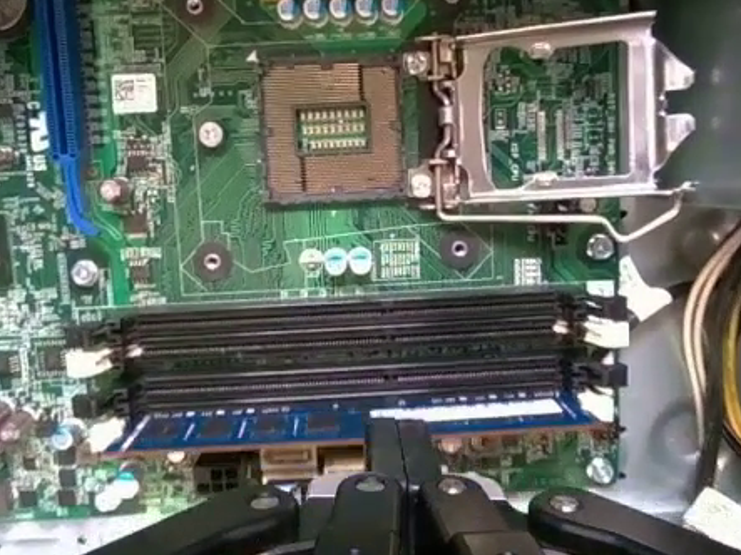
In a 1x2 grid whose cells are indexed by increasing x, which cell contains the motherboard at <198, 209>, column 0 or column 1?
(A) column 0
(B) column 1
Answer: (A)
If you convert top-origin pixel y to y-up coordinates using y' = height - y, which has the smaller y', the ram or the open processor socket?
(A) the open processor socket
(B) the ram
Answer: (B)
If a horizontal line sweeps down the photo from its top edge, which would it touch first, the ram or the open processor socket?
(A) the open processor socket
(B) the ram
Answer: (A)
